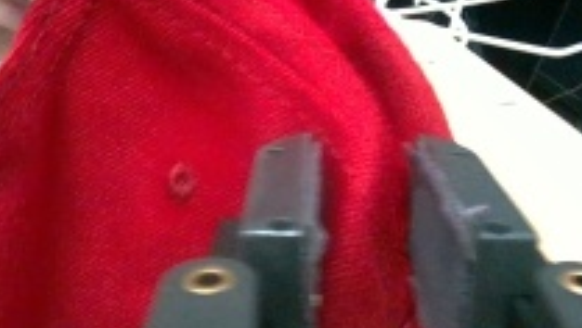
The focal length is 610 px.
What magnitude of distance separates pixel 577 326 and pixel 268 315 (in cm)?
3.6

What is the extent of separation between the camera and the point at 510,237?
7.4cm

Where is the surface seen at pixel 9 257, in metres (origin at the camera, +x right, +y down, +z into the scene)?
(-0.052, 0.017, 0.112)

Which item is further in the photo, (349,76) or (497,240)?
(349,76)

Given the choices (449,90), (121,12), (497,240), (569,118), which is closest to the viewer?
(497,240)

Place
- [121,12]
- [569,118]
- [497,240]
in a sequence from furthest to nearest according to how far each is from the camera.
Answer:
[569,118] → [121,12] → [497,240]

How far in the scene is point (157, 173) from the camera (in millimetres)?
121

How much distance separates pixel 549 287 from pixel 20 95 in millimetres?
87

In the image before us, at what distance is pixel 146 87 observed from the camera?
11.5 centimetres

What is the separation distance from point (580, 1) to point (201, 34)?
5.756ft

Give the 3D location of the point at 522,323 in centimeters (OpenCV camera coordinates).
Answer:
(2.8, 1.9, 7.2)

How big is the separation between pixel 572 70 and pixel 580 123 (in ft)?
0.543

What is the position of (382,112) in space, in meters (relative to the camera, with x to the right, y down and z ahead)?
(0.018, -0.010, 0.117)

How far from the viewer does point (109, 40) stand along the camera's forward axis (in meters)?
0.110

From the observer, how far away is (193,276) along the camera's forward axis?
0.072 metres

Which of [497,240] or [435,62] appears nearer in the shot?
[497,240]

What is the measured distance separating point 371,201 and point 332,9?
3.8cm

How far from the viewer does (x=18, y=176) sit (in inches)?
4.29

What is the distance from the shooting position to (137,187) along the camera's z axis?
0.122 metres

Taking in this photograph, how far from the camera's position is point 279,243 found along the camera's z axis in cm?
7.5

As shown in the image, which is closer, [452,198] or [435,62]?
[452,198]

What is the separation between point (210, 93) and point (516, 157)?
55.8 cm

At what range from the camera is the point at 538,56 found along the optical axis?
5.705ft
